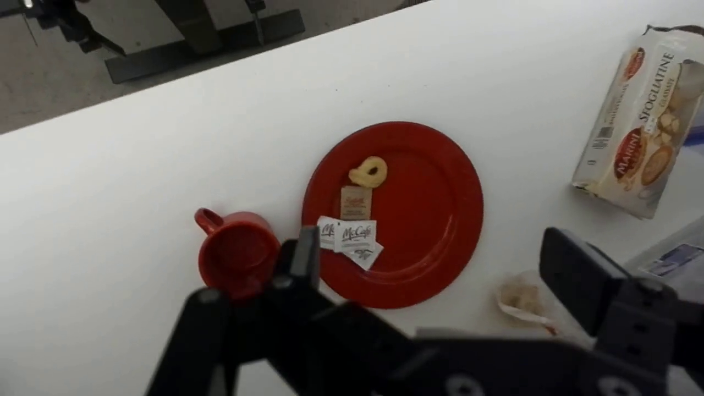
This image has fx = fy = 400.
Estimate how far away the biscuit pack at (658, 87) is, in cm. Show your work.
Actual size ≈ 25.5 cm
Edge pixels: (610, 202), (685, 25)
Size in pixels = sqrt((685 - 610)^2 + (202 - 25)^2) = 192 px
Distance = focal length * actual size / size in pixels = 400 * 25.5 / 192 = 53.1 cm
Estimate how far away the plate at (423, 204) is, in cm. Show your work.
Actual size ≈ 25.6 cm
Edge pixels: (363, 128), (426, 299)
Size in pixels = sqrt((426 - 363)^2 + (299 - 128)^2) = 182 px
Distance = focal length * actual size / size in pixels = 400 * 25.6 / 182 = 56.3 cm
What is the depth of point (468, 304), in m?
0.610
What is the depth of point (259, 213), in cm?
52.8
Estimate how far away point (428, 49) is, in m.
0.535
